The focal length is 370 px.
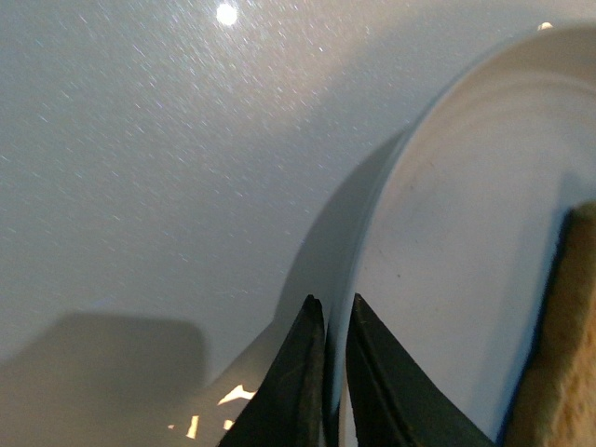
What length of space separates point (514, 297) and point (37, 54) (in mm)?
156

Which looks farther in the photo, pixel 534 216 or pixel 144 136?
pixel 534 216

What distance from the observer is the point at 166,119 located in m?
0.094

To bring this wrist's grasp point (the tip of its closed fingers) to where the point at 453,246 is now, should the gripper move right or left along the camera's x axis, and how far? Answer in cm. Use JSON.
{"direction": "right", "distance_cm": 4.1}

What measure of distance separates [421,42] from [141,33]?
0.271 feet

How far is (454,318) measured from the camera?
11.9cm

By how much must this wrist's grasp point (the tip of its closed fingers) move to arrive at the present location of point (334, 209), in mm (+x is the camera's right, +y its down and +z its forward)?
(2, -27, 6)

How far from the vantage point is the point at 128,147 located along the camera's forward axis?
9.2cm

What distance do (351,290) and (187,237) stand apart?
0.152 feet

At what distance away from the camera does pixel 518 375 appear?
130mm

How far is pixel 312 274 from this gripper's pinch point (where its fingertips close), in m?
0.011

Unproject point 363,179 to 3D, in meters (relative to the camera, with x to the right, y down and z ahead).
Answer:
(0.020, -0.014, 0.110)

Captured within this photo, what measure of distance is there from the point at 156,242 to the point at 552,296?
13.6 centimetres

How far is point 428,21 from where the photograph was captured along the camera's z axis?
117mm

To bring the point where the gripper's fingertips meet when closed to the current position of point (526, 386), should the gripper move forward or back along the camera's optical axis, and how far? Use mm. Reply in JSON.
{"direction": "forward", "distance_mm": 26}

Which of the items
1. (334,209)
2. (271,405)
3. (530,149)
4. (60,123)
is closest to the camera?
(271,405)

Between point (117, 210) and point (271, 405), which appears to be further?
point (117, 210)

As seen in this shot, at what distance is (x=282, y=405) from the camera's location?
64 millimetres

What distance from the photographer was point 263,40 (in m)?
0.101

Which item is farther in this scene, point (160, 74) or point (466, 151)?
point (466, 151)

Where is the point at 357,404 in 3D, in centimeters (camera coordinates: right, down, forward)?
(1.4, 4.1, 8.6)

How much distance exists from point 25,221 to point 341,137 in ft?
0.274

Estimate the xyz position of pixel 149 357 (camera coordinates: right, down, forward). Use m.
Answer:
(-0.038, 0.033, 0.096)

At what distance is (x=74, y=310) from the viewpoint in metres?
0.090

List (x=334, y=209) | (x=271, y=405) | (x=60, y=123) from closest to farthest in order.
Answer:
1. (x=271, y=405)
2. (x=60, y=123)
3. (x=334, y=209)

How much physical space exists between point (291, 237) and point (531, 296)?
0.302ft

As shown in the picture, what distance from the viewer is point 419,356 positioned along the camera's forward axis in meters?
0.113
